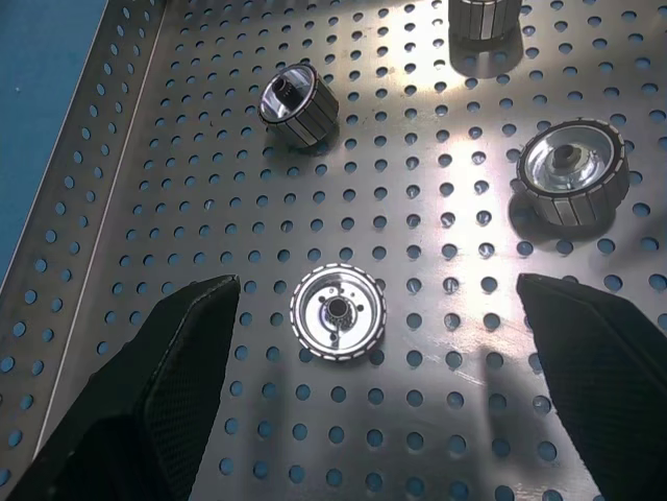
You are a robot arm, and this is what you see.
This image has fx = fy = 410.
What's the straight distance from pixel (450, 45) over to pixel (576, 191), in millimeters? 112 mm
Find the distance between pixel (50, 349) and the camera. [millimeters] 185 mm
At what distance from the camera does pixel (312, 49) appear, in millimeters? 230 mm
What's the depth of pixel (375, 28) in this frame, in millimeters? 224 mm
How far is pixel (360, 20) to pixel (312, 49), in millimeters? 32 mm
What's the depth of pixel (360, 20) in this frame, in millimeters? 229 mm
